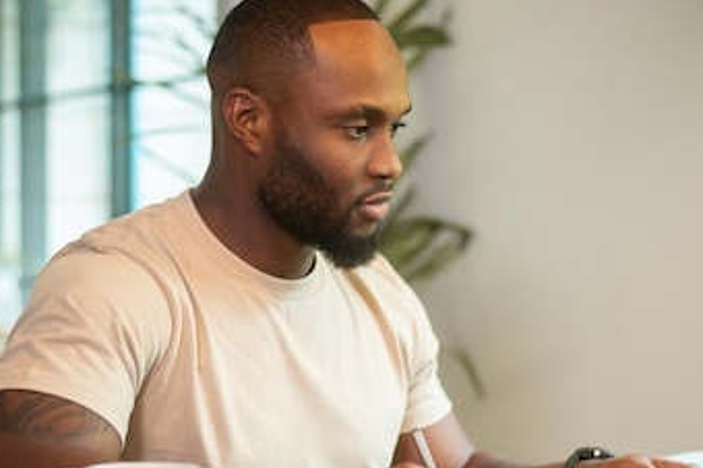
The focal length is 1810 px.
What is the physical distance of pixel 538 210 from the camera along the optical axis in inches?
157

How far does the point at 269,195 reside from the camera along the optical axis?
2108 mm

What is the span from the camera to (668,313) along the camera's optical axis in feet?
11.9

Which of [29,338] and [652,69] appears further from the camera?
[652,69]

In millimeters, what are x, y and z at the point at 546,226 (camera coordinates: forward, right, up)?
(3961, 428, 16)

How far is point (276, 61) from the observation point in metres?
2.13

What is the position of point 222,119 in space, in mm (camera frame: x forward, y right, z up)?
(2191, -155, 137)

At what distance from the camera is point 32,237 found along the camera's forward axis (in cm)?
399

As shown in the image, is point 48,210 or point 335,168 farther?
point 48,210

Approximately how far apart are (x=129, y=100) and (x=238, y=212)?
2.20 metres

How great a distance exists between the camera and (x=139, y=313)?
6.28ft

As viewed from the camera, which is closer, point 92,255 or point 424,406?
point 92,255

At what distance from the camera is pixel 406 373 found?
2299 mm

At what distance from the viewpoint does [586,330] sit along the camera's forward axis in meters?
3.85

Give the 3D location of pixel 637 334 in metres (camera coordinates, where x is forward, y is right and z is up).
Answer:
(3.70, 0.59, -0.21)

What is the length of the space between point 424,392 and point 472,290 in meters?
1.87

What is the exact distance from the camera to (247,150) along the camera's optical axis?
7.07ft

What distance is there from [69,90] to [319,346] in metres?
2.15

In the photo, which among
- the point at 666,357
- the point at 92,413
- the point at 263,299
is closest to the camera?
the point at 92,413

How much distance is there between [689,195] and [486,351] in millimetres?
772

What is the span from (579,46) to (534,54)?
6.1 inches

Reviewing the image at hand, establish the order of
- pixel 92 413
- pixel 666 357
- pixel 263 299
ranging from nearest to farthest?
pixel 92 413, pixel 263 299, pixel 666 357

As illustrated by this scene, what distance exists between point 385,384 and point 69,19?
7.11ft
